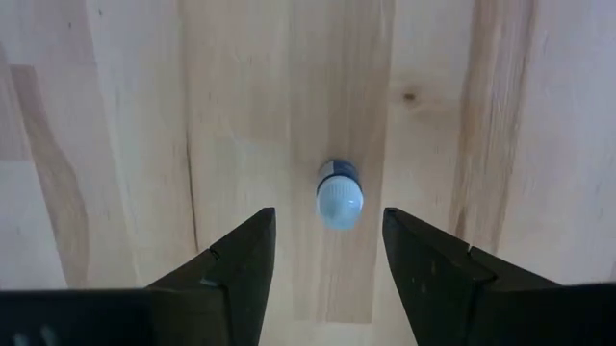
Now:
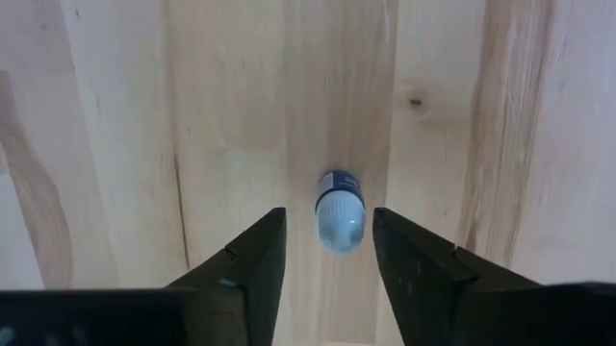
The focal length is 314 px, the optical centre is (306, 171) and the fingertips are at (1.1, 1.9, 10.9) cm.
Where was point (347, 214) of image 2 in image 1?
[346, 196]
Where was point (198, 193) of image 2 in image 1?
[208, 180]
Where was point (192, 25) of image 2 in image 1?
[206, 24]
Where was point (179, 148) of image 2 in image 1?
[191, 138]
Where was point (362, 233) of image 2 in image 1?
[360, 211]
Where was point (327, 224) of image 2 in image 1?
[328, 204]
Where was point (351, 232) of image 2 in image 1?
[350, 210]
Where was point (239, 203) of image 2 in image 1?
[246, 189]
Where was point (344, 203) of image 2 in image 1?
[343, 186]
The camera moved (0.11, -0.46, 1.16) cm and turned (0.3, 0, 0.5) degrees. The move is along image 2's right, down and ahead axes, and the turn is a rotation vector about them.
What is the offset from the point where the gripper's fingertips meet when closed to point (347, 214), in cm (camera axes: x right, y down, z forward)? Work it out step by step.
Match in image 1: (346, 196)
Lens distortion: small
Without the rotation = (346, 196) rotated by (-0.3, 0, -0.5) degrees = (346, 197)
Disparity in y = 197 - 214 = -17 px
Pixels from centre = 197 - 171 = 26 px
Depth = (focal length × move down - pixels from centre × move ahead) / disparity = (314 × (-0.46) - 26 × 1.16) / (-17) = (-144.44 - 30.16) / (-17) = -174.6 / (-17) = 10.3 cm
Right of the camera = (x - centre x) × depth / focal length = (347 - 306) × 10.3 / 314 = 1.3 cm
Down from the camera = (y - centre y) × depth / focal length = (214 - 171) × 10.3 / 314 = 1.4 cm
Offset = (right, down, depth) - fingertips = (1.3, 1.4, 10.3) - (1.1, 1.9, 10.9) = (0.2, -0.5, -0.6) cm
Would the fingertips close on that exact spot? yes
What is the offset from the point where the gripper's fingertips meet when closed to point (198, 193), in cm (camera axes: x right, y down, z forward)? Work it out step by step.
Match in image 1: (208, 180)
Lens distortion: small
Without the rotation = (208, 180) rotated by (-0.3, 0, -0.5) degrees = (208, 183)
Disparity in x = 208 - 198 = 10 px
Pixels from centre = 208 - 306 = -98 px
Depth = (focal length × move right - pixels from centre × move ahead) / disparity = (314 × 0.11 - (-98) × 1.16) / 10 = (34.54 - (-113.68)) / 10 = 148.22 / 10 = 14.8 cm
Right of the camera = (x - centre x) × depth / focal length = (198 - 306) × 14.8 / 314 = -5.1 cm
Down from the camera = (y - centre y) × depth / focal length = (193 - 171) × 14.8 / 314 = 1.0 cm
Offset = (right, down, depth) - fingertips = (-5.1, 1.0, 14.8) - (1.1, 1.9, 10.9) = (-6.2, -0.9, 3.9) cm
Would the fingertips close on that exact spot? no
